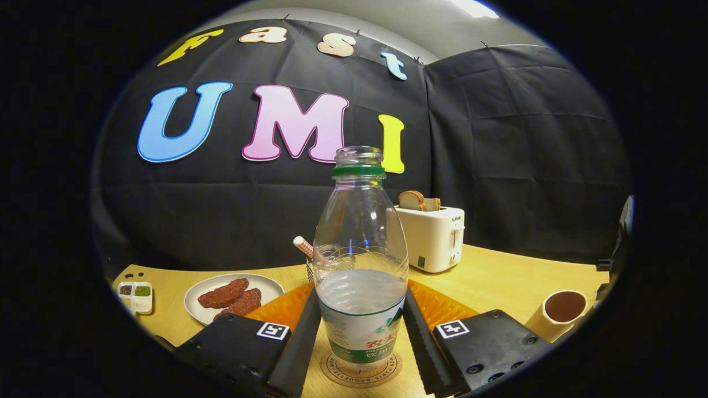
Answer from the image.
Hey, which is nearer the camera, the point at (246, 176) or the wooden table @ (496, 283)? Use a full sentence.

Of the point at (246, 176) and the wooden table @ (496, 283), the one in front from the camera's view is the wooden table @ (496, 283).

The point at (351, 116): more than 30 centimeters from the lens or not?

Yes.

